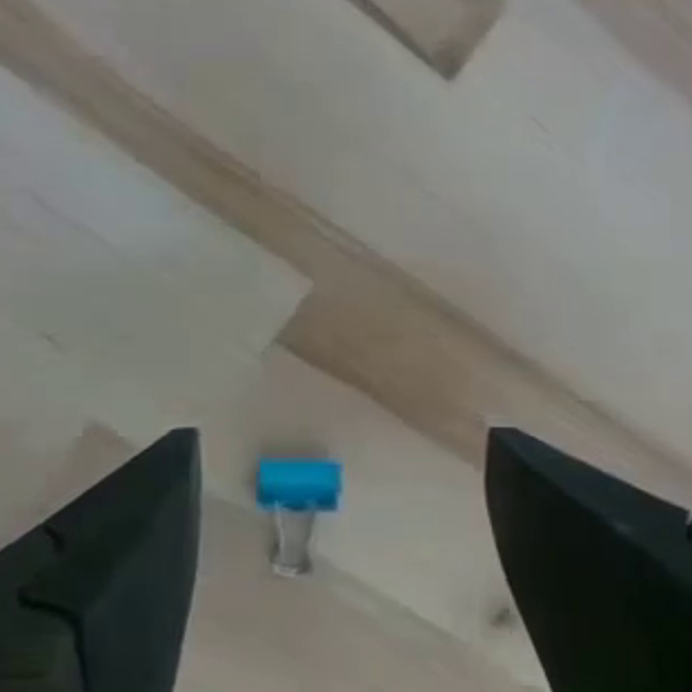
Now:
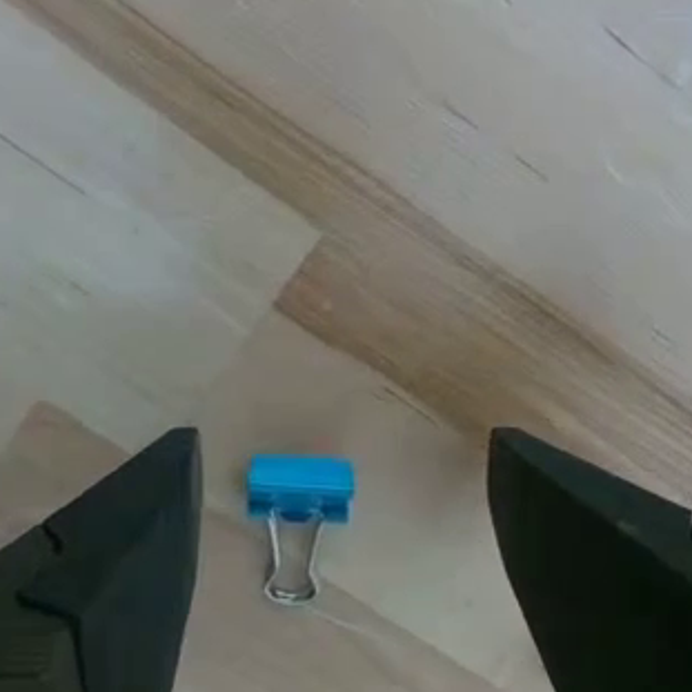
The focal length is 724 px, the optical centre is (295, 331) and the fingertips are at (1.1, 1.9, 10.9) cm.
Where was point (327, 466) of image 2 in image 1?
[320, 467]
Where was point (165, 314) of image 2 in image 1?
[189, 350]
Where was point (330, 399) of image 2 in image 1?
[323, 414]
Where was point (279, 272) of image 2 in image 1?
[279, 314]
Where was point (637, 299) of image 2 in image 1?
[558, 328]
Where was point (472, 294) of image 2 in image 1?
[432, 328]
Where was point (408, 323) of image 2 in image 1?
[383, 352]
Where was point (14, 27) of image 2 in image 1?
[66, 126]
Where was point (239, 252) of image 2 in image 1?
[246, 299]
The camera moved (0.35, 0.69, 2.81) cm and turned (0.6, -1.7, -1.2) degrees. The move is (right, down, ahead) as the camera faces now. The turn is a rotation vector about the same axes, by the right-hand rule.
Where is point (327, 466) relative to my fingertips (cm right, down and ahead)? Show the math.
Same point in image 1: (320, 467)
Lens distortion: small
With the camera's turn undone = (320, 467) rotated by (-0.6, 1.7, 1.2) degrees = (339, 476)
Shift in x = 339 − 327 = 12 px
Pixels from centre = 339 − 295 = 44 px
Depth = (focal length × move right − pixels from centre × move ahead) / shift = (724 × 0.35 − 44 × 2.81) / 12 = (253.4 − 123.64) / 12 = 129.76 / 12 = 10.8 cm
Right of the camera = (x − centre x) × depth / focal length = (327 − 295) × 10.8 / 724 = 0.5 cm
Down from the camera = (y − centre y) × depth / focal length = (466 − 331) × 10.8 / 724 = 2.0 cm
From the fingertips = (right, down, depth) − fingertips = (0.5, 2.0, 10.8) − (1.1, 1.9, 10.9) = (-0.6, 0.1, -0.1) cm
Between the fingers? yes
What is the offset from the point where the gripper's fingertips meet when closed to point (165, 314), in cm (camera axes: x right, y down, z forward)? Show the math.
Same point in image 1: (189, 350)
Lens distortion: small
With the camera's turn undone = (189, 350) rotated by (-0.6, 1.7, 1.2) degrees = (210, 356)
Shift in x = 210 − 165 = 45 px
Pixels from centre = 210 − 295 = -85 px
Depth = (focal length × move right − pixels from centre × move ahead) / shift = (724 × 0.35 − (-85) × 2.81) / 45 = (253.4 − (-238.85)) / 45 = 492.25 / 45 = 10.9 cm
Right of the camera = (x − centre x) × depth / focal length = (165 − 295) × 10.9 / 724 = -2.0 cm
Down from the camera = (y − centre y) × depth / focal length = (314 − 331) × 10.9 / 724 = -0.3 cm
From the fingertips = (right, down, depth) − fingertips = (-2.0, -0.3, 10.9) − (1.1, 1.9, 10.9) = (-3.1, -2.2, 0.0) cm
Between the fingers? no
